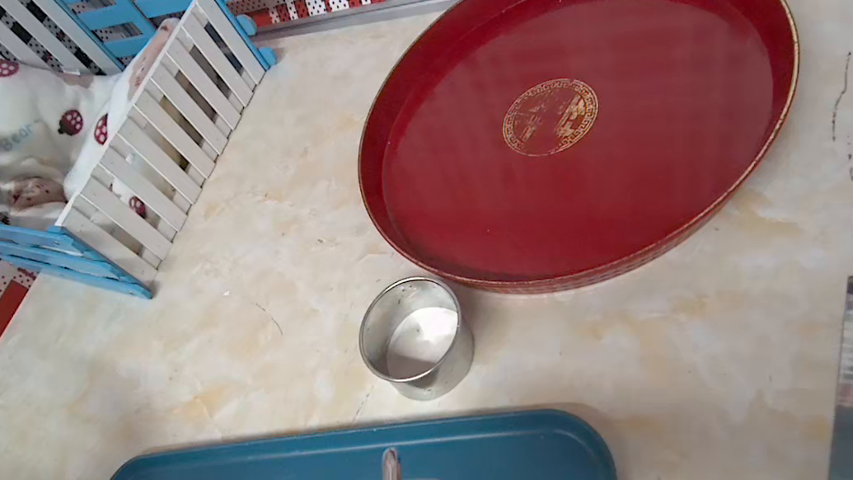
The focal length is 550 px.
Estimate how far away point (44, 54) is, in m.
0.699
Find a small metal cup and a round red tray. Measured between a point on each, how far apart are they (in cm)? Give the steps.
Small metal cup: pixel (417, 346), depth: about 38.9 cm
Round red tray: pixel (571, 120), depth: about 41.3 cm
Difference across the image: about 19.5 cm
Depth difference = 41.3 - 38.9 = 2.4 cm
Total distance = sqrt(difference across the image^2 + depth difference^2) = sqrt(19.5^2 + 2.4^2) = 19.6 cm
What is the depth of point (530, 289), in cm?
36.0
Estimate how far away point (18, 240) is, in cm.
55.5
